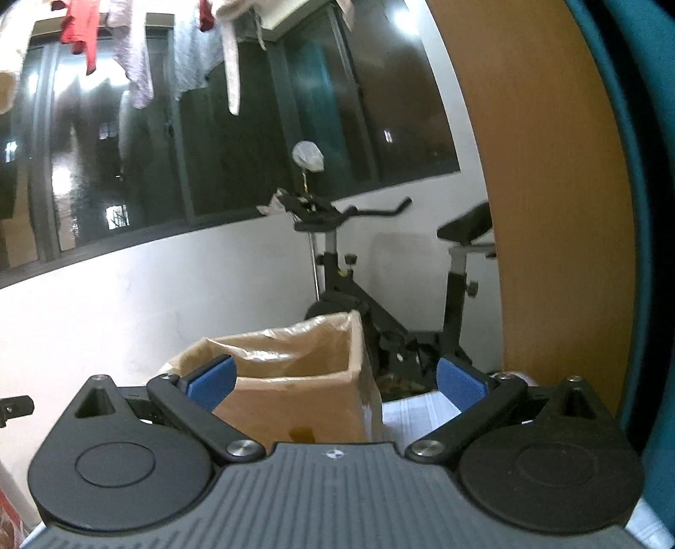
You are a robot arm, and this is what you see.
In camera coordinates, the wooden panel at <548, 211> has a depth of 48.5 cm.
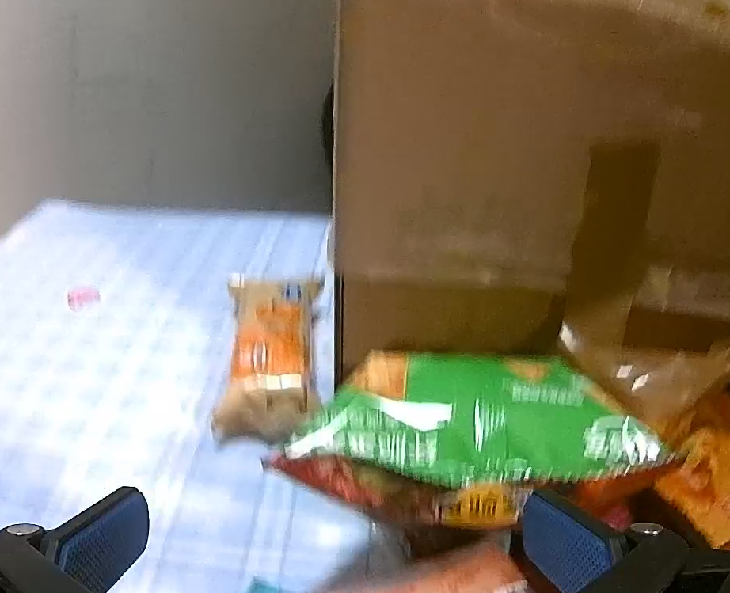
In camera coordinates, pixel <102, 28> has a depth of 97.1 cm.
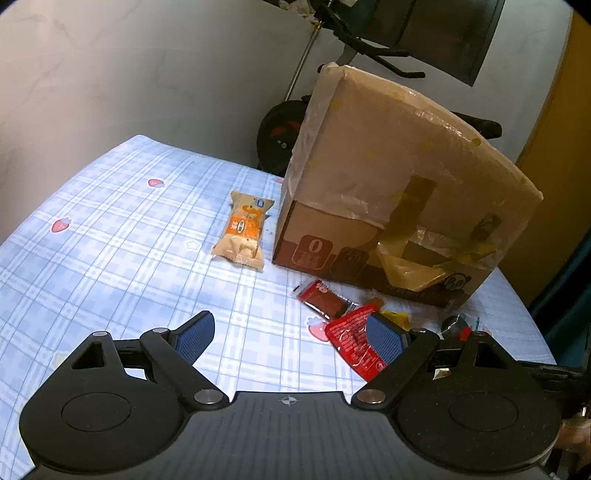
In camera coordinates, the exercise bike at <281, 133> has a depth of 130.5 cm.
